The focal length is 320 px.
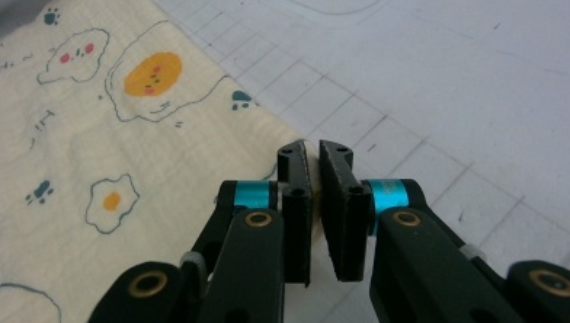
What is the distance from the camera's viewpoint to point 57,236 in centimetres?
15.2

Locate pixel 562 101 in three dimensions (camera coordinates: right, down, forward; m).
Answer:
(0.110, -0.024, 0.126)

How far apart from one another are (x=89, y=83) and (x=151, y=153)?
89 millimetres

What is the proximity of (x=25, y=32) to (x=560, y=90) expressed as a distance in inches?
14.63

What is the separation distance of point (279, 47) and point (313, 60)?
0.024m

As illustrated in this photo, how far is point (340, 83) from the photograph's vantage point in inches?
6.14

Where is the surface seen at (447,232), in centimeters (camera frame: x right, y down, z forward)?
(3.7, 1.6, 7.3)

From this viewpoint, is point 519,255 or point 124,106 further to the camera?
point 124,106

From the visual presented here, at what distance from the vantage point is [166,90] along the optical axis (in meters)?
0.184

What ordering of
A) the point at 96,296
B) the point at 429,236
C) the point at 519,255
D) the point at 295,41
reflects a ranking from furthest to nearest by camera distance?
the point at 295,41, the point at 96,296, the point at 519,255, the point at 429,236

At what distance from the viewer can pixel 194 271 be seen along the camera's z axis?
2.49 inches

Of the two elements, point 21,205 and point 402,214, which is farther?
point 21,205

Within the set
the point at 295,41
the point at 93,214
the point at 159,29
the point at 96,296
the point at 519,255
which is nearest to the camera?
the point at 519,255

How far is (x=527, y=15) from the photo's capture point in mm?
150

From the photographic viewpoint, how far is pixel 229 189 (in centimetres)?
8.5

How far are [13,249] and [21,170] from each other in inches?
1.99

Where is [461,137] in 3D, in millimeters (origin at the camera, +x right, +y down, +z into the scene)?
(72, -10, 129)

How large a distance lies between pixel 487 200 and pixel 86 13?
0.308 meters

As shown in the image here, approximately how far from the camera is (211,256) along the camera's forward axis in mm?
72

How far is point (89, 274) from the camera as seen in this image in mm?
138

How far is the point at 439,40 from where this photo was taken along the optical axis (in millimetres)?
155

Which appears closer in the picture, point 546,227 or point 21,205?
point 546,227

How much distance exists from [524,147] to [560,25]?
0.068 m
